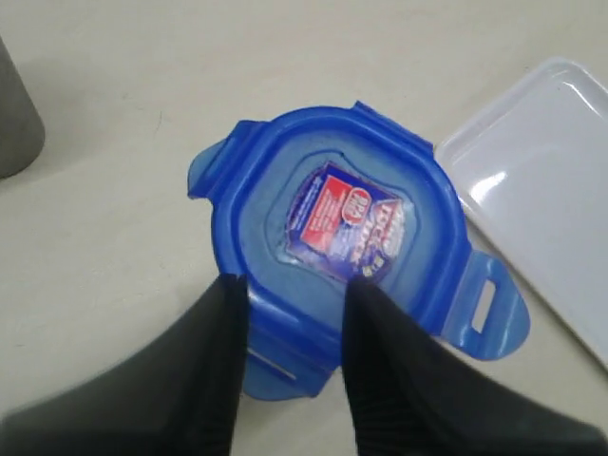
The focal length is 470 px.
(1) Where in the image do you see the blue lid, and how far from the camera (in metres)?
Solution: (342, 223), 0.152 metres
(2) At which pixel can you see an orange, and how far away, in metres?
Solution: Not in frame
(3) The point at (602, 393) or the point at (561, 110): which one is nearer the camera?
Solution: The point at (602, 393)
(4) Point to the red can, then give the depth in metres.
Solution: No red can in this image
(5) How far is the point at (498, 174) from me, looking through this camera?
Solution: 0.387 metres
